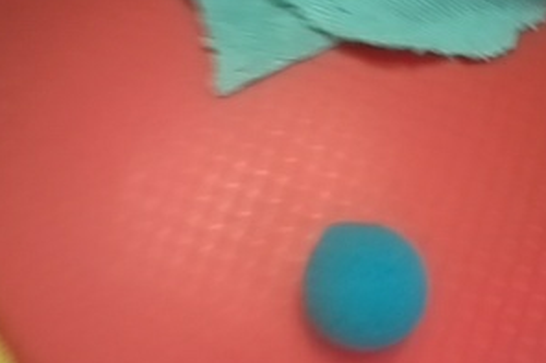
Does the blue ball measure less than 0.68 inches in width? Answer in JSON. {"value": false}
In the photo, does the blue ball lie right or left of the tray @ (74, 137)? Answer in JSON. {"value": "right"}
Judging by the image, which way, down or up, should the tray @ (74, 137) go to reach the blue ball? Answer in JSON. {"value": "down"}
